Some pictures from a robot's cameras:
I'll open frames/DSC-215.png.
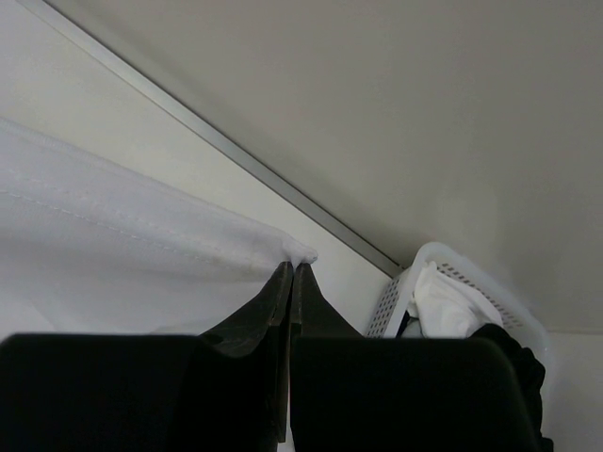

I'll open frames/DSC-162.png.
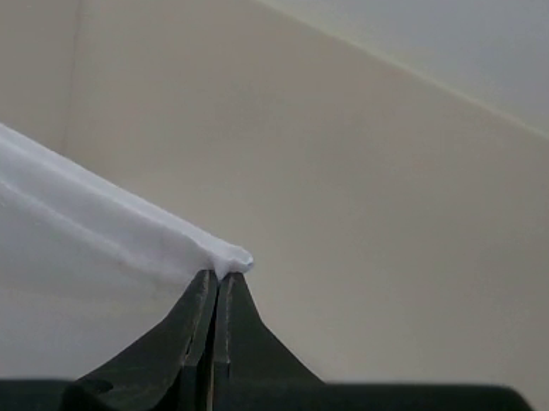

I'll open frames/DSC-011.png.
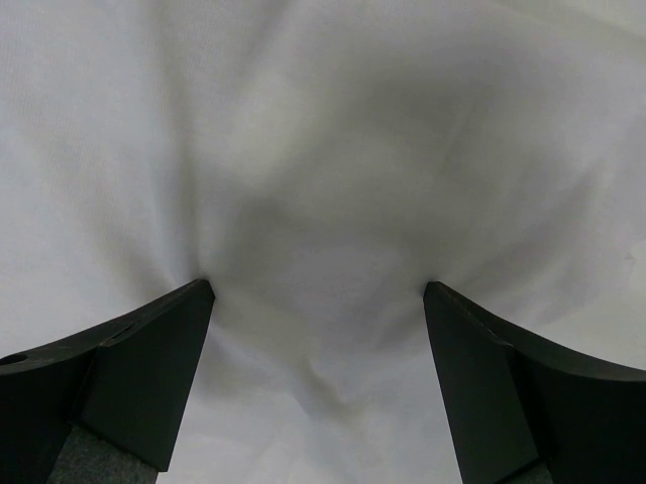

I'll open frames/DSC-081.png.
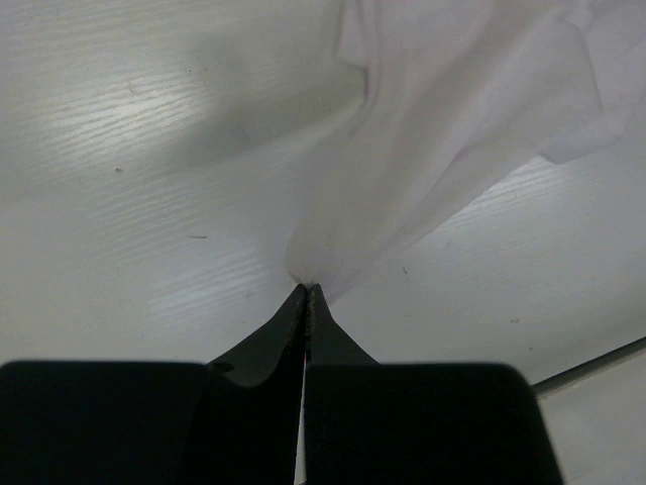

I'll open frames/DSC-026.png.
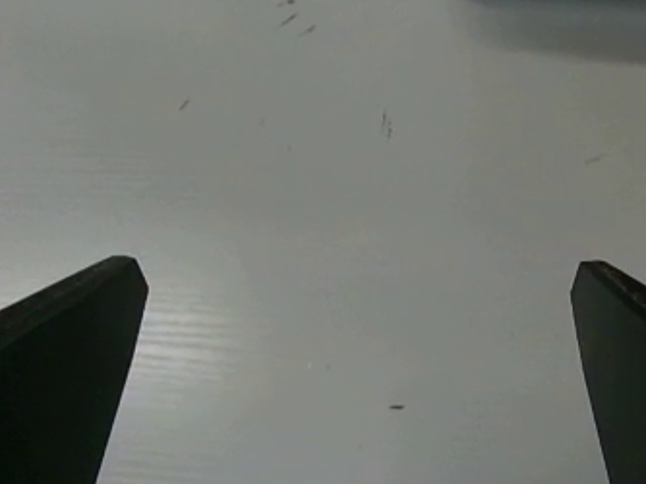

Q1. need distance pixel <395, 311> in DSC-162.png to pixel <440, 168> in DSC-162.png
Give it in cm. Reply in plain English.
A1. The distance of pixel <395, 311> in DSC-162.png from pixel <440, 168> in DSC-162.png is about 23.0 cm.

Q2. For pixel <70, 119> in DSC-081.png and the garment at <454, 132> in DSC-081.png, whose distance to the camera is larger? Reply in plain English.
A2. Of pixel <70, 119> in DSC-081.png and the garment at <454, 132> in DSC-081.png, the more distant from the viewpoint is the garment at <454, 132> in DSC-081.png.

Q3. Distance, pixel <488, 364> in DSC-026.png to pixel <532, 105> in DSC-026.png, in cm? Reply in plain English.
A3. Measured point to point, pixel <488, 364> in DSC-026.png and pixel <532, 105> in DSC-026.png are 15.0 cm apart.

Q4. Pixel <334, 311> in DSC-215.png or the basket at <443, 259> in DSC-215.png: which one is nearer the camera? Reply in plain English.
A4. When pixel <334, 311> in DSC-215.png and the basket at <443, 259> in DSC-215.png are compared by distance to the camera, the closer is pixel <334, 311> in DSC-215.png.

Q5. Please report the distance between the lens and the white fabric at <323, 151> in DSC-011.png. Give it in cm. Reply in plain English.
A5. The estimated depth of the white fabric at <323, 151> in DSC-011.png from the camera is 12.4 cm.

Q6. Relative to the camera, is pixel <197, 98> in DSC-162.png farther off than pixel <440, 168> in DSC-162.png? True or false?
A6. true

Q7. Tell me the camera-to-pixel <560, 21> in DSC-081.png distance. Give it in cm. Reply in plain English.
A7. From where the picture was taken, pixel <560, 21> in DSC-081.png is about 24.3 cm away.

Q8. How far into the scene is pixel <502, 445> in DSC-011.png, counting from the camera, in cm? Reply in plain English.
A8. Relative to the camera, pixel <502, 445> in DSC-011.png sits at a depth of 8.3 cm.

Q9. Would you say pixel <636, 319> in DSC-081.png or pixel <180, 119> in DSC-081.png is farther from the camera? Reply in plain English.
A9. Measured from the camera, the farther of pixel <636, 319> in DSC-081.png and pixel <180, 119> in DSC-081.png is pixel <636, 319> in DSC-081.png.

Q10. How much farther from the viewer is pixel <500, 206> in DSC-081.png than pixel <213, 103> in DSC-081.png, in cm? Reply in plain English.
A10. Taking pixel <213, 103> in DSC-081.png as the reference, pixel <500, 206> in DSC-081.png is farther away by 6.9 cm.

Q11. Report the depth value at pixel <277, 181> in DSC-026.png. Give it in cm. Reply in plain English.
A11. The range from the camera to pixel <277, 181> in DSC-026.png is 43.0 cm.

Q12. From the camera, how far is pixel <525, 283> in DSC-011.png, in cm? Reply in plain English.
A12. Along the camera's viewing axis, pixel <525, 283> in DSC-011.png is 15.2 cm out.

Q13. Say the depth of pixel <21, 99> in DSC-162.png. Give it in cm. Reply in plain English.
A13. Relative to the camera, pixel <21, 99> in DSC-162.png sits at a depth of 100.9 cm.

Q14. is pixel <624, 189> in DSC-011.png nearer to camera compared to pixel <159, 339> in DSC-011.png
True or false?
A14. false

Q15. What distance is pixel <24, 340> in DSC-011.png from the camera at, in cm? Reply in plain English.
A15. The distance between the lens and pixel <24, 340> in DSC-011.png is 16.0 cm.

